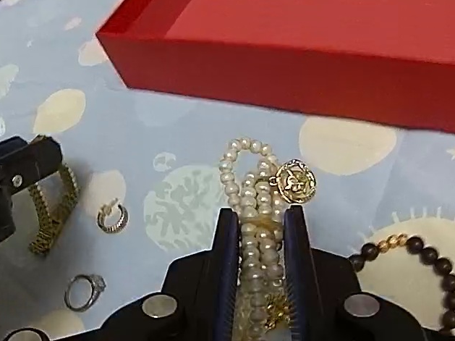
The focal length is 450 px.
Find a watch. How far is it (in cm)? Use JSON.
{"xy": [53, 214], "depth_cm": 23.5}
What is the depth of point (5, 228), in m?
0.14
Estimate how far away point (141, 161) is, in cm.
24.9
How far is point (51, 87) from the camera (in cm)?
31.8
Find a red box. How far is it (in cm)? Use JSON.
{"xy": [317, 87], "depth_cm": 22.2}
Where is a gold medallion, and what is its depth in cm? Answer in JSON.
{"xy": [297, 182], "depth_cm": 14.1}
